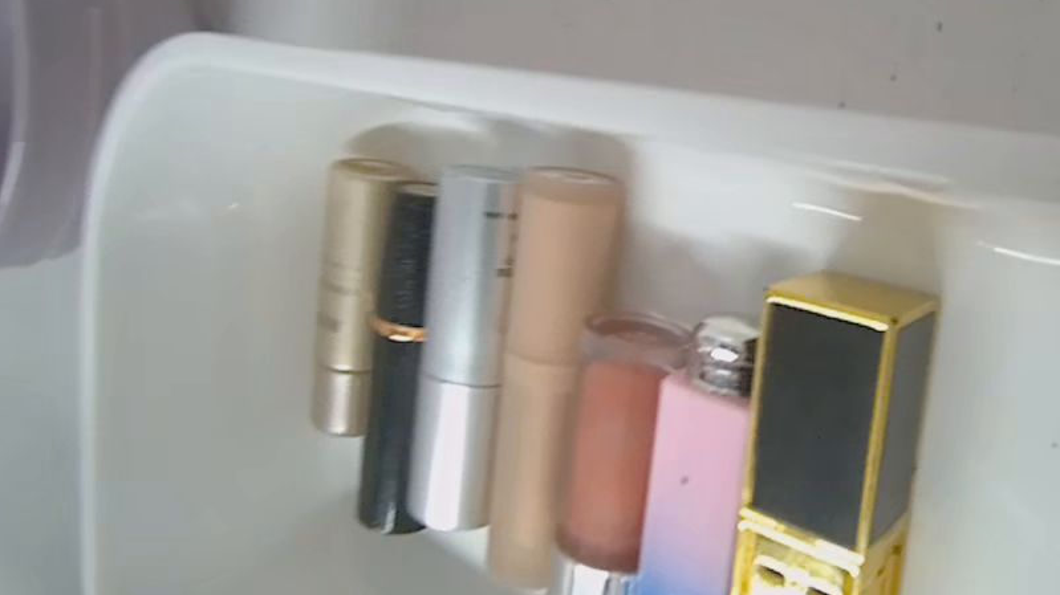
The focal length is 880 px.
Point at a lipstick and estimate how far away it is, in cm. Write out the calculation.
Pixel: (475, 192)
Edge pixels: (445, 530), (480, 166)
Apparent span = sqrt((480 - 445)^2 + (530 - 166)^2) = 366 px
True span ≈ 7.5 cm
Distance = focal length * true span / apparent span = 880 * 7.5 / 366 = 18.0 cm
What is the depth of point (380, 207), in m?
0.207
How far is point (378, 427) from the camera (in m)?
0.207
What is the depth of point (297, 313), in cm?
22.0
